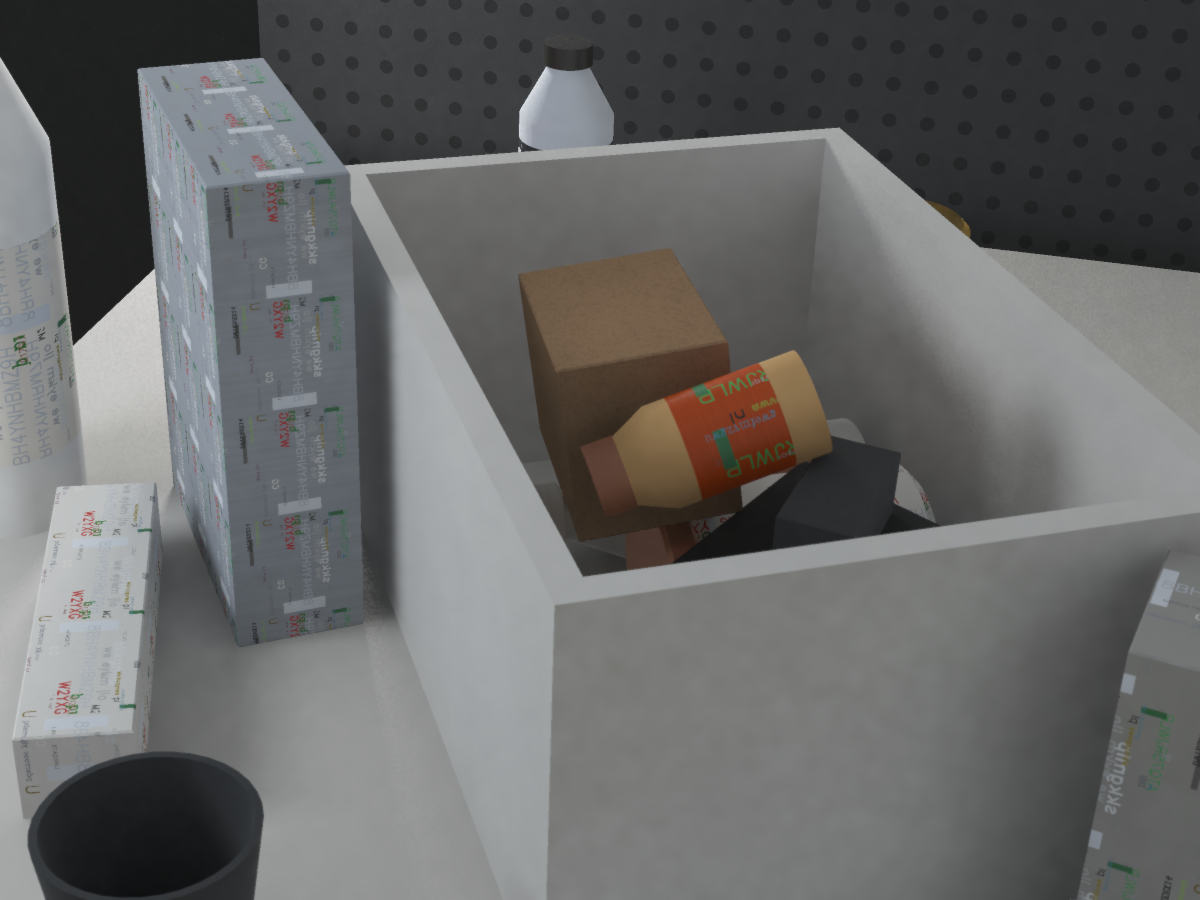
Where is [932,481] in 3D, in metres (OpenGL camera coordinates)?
(0.155, -0.015, -0.892)

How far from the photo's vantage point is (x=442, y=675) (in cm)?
78.7

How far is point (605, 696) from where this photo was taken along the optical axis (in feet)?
2.02

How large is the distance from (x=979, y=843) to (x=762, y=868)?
0.09 m

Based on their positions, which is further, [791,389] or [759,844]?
[791,389]

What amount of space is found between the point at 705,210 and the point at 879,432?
5.56 inches

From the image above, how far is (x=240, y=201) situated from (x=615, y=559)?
0.27m

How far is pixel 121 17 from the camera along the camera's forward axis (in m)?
2.01

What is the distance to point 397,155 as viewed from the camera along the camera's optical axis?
54.23 inches

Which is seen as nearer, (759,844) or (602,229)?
(759,844)

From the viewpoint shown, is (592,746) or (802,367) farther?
(802,367)

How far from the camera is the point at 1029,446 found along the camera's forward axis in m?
0.80

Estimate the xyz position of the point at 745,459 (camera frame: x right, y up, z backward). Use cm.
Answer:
(5.6, -0.4, -74.0)

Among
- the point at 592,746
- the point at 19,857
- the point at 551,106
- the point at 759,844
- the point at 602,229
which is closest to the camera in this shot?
the point at 592,746

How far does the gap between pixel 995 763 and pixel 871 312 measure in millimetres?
308

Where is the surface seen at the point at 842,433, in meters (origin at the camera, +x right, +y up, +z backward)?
(0.117, 0.008, -0.926)

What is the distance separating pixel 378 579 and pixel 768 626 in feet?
1.07

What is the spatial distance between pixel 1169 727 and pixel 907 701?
0.09 meters

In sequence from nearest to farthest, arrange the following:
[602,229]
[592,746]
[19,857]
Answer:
[592,746]
[19,857]
[602,229]

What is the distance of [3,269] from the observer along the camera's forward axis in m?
0.86

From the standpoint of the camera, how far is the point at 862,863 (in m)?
0.69

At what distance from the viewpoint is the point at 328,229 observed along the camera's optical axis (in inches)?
30.54

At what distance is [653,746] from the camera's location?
63.2 cm
